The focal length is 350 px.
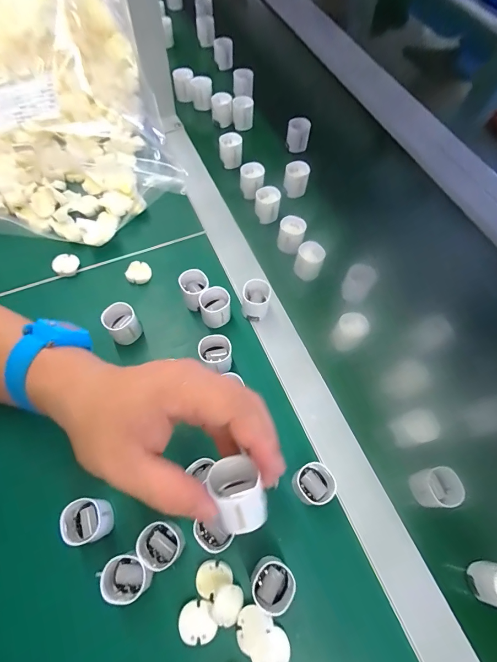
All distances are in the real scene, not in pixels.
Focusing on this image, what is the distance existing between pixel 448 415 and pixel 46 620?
926 millimetres

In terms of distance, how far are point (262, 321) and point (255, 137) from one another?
3.613 feet

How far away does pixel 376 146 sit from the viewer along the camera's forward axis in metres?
0.85

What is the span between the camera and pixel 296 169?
464 mm

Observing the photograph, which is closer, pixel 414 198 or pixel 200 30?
pixel 200 30

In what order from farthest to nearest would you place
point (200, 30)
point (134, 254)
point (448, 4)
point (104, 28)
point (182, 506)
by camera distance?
point (448, 4)
point (200, 30)
point (104, 28)
point (134, 254)
point (182, 506)

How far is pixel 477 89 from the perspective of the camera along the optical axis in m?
0.82

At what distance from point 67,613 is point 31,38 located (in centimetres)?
61.5

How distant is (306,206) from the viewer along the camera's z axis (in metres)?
0.98

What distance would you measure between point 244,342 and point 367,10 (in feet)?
3.49

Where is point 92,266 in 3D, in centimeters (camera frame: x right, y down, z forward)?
(-17.9, -7.4, 40.2)

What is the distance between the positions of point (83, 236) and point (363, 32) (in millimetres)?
1068

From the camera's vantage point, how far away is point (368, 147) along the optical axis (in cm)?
85.6

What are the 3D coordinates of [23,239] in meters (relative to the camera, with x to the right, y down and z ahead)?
(-0.263, -0.106, 0.407)

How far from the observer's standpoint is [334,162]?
90.8 centimetres

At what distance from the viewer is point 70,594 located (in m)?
0.27

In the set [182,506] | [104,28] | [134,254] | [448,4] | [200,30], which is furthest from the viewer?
[448,4]

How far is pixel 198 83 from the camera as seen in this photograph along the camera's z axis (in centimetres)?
54.0

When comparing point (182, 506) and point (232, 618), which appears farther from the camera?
point (232, 618)

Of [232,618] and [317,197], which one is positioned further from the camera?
[317,197]

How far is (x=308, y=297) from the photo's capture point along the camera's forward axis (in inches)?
39.17

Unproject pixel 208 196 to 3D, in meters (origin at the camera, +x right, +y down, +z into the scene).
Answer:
(-0.050, -0.167, 0.434)

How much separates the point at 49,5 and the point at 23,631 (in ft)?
2.11
